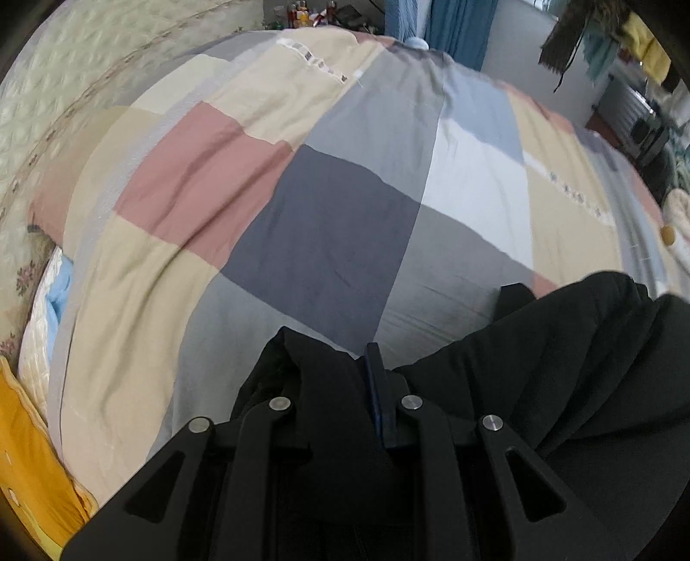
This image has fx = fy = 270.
At what distance from the camera does the spot at pixel (442, 105) appear, in centimeters?
Close to 33.2 centimeters.
As seen in the photo, which lies farther from the camera: the spot at pixel (493, 105) or the spot at pixel (202, 316)?
I think the spot at pixel (493, 105).
Tell me the distance from the viewpoint to the spot at pixel (169, 367). I need it in centimeters.
It's about 19.6 centimeters away.
How far away from the viewer does the spot at pixel (403, 256) sit, in centimeters?
It's 25.2 centimeters away.
Please report the distance between the lens and the spot at pixel (448, 286). I need it in centimeters.
Approximately 24.7 centimeters.
Please report the distance between the lens and the spot at pixel (329, 360). I need it in centimeters.
It's about 10.6 centimeters away.
What's the straight distance from the spot at pixel (442, 105) over to the spot at pixel (202, 316), in centimeters?
Roughly 44.3 centimeters.
